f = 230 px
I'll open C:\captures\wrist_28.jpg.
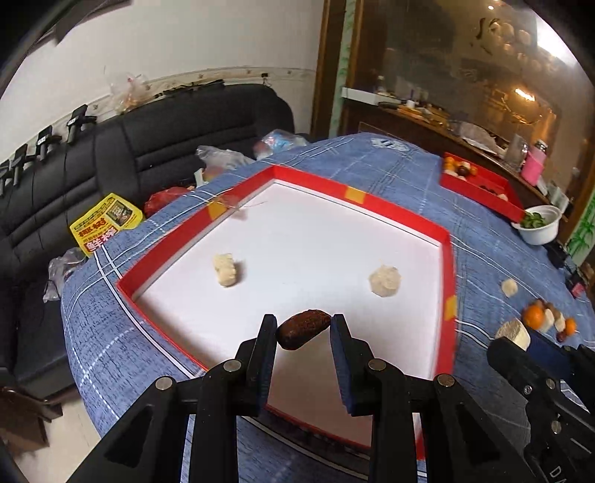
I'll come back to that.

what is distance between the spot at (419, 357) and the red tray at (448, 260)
12.2 centimetres

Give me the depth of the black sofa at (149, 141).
73.2 centimetres

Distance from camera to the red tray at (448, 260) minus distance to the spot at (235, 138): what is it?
-77.4 centimetres

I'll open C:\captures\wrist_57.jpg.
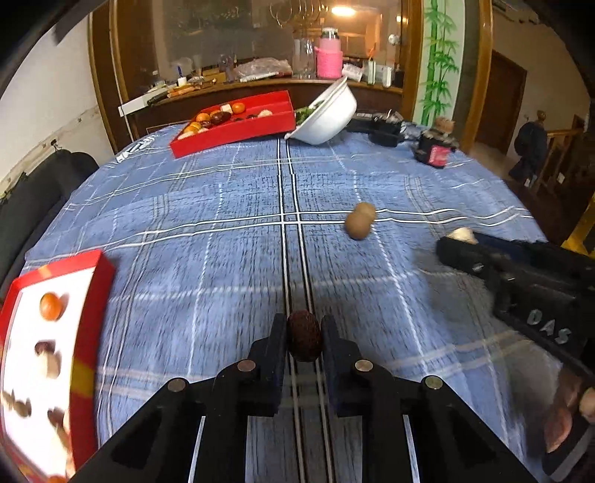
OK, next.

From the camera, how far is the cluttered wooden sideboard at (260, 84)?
55.9 centimetres

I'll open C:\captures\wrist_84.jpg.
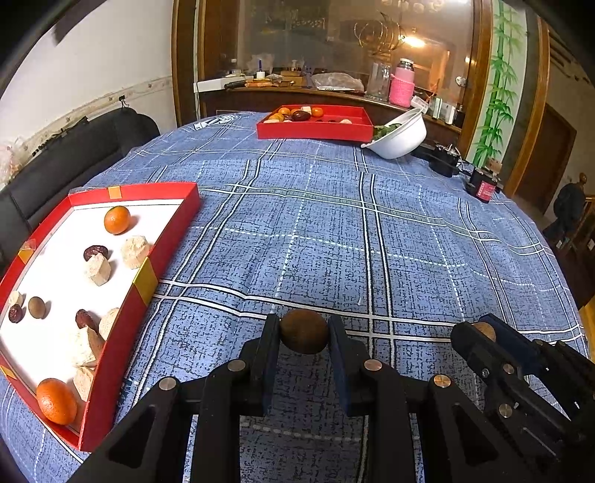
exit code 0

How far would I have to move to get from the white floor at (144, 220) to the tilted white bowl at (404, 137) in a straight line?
39.7 centimetres

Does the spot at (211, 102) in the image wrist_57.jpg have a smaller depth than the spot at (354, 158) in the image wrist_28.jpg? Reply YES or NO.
NO

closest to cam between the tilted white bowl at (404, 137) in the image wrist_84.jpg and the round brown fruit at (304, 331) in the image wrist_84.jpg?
The round brown fruit

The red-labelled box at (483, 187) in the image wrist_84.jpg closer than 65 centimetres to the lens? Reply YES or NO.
YES

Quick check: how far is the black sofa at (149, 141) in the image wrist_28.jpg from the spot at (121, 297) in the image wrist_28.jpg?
93.9 centimetres

